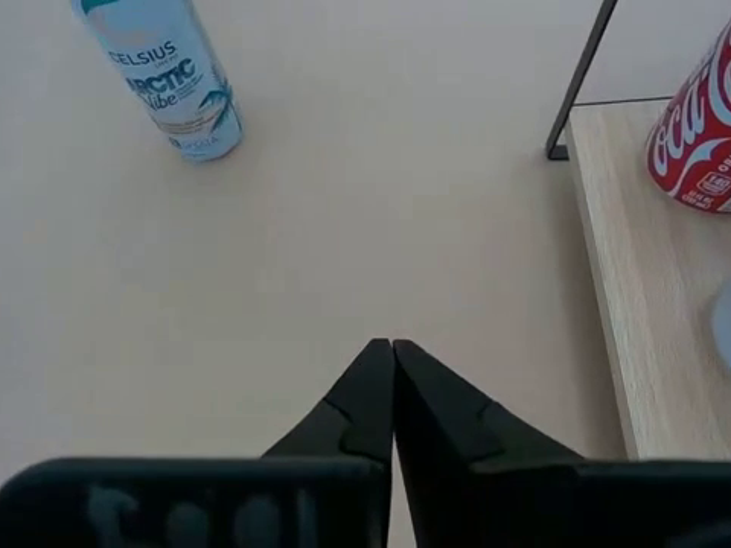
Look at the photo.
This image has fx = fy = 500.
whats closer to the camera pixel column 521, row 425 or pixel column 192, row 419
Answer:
Pixel column 521, row 425.
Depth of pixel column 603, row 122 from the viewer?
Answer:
29.5 centimetres.
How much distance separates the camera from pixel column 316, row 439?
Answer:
6.3 centimetres.
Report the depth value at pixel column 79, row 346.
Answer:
31.3 centimetres.
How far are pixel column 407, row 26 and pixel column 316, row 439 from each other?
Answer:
43.0 centimetres.
